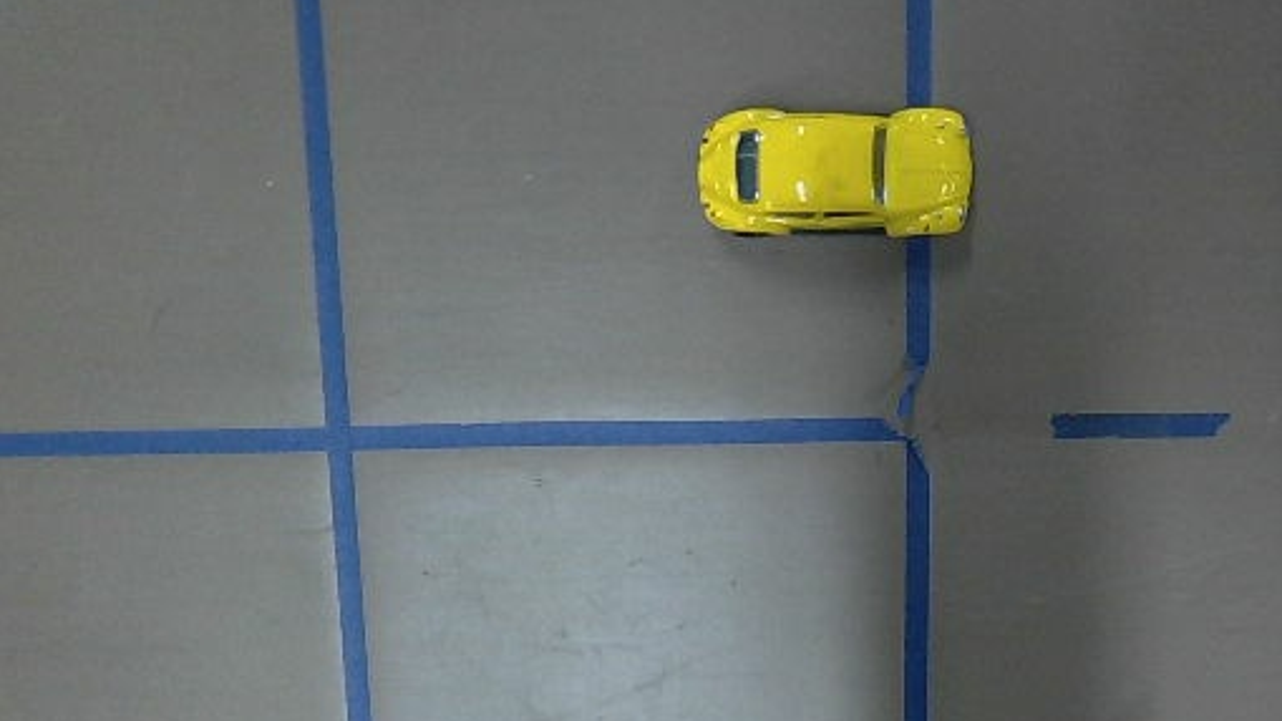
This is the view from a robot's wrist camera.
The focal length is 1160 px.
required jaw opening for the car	0.043 m
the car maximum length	0.105 m
